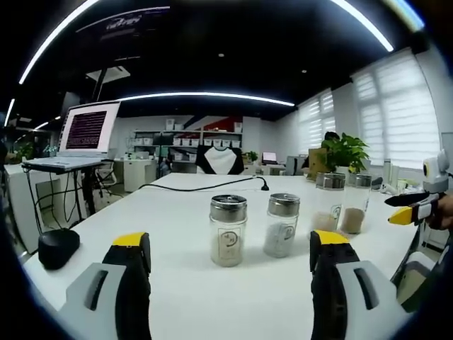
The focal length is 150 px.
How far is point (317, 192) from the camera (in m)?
0.217
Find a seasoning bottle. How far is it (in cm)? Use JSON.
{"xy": [228, 208], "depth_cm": 15.6}
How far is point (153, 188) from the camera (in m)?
0.565
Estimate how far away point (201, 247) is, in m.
0.201
